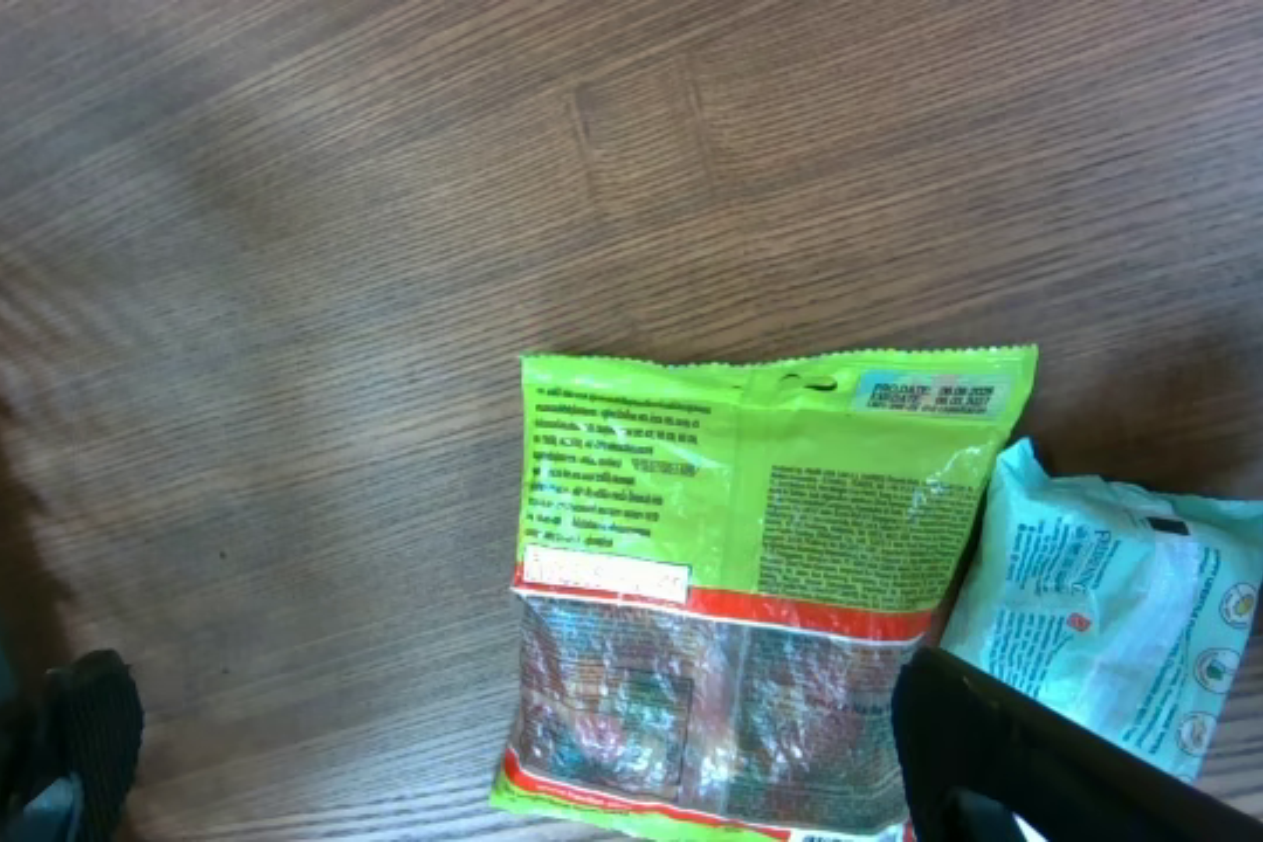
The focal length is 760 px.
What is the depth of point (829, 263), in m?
0.236
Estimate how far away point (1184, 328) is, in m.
0.225
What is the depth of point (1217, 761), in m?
0.239
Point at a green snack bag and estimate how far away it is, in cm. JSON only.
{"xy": [756, 492], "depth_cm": 22.0}
